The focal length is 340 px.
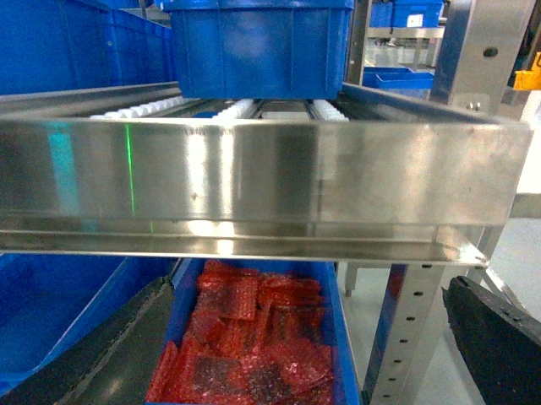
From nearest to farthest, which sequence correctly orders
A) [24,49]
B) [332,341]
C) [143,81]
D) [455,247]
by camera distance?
1. [455,247]
2. [24,49]
3. [332,341]
4. [143,81]

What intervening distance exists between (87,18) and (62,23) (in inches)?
2.79

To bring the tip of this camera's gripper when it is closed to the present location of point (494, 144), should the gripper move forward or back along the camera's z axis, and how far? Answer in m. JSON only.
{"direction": "forward", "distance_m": 0.118}

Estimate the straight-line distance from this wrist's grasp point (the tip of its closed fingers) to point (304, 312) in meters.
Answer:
0.701

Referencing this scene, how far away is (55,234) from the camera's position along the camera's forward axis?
289 mm

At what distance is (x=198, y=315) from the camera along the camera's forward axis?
0.732 m

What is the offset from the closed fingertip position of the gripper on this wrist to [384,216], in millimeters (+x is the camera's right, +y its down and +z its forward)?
(68, -18, 140)

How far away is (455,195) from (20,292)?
3.190 ft

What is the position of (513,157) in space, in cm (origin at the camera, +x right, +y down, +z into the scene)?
(15.7, -3.5, 22.4)

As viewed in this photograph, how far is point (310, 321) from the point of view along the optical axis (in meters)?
0.739

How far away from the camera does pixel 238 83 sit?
66.8 cm

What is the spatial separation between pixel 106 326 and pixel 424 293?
466 millimetres

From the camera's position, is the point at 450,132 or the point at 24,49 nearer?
the point at 450,132

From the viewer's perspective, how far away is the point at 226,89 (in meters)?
0.675

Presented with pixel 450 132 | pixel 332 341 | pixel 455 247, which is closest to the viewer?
pixel 450 132

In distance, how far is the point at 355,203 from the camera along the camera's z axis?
0.237 m

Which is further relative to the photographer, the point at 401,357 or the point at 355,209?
the point at 401,357

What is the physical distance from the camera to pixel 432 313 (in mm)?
486

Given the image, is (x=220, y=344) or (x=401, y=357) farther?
(x=220, y=344)

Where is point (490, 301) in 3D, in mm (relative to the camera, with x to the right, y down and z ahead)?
(55, 24, 88)

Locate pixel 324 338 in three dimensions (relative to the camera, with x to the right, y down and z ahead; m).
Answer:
(0.097, 0.263, 0.689)

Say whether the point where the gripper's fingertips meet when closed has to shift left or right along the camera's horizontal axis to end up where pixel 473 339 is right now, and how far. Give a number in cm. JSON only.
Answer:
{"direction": "right", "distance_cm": 4.2}

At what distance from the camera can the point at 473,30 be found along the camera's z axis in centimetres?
29.3

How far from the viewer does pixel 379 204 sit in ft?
0.777

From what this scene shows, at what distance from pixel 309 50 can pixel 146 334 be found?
25.40 inches

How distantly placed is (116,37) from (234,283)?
0.589 metres

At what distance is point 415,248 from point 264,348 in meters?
0.447
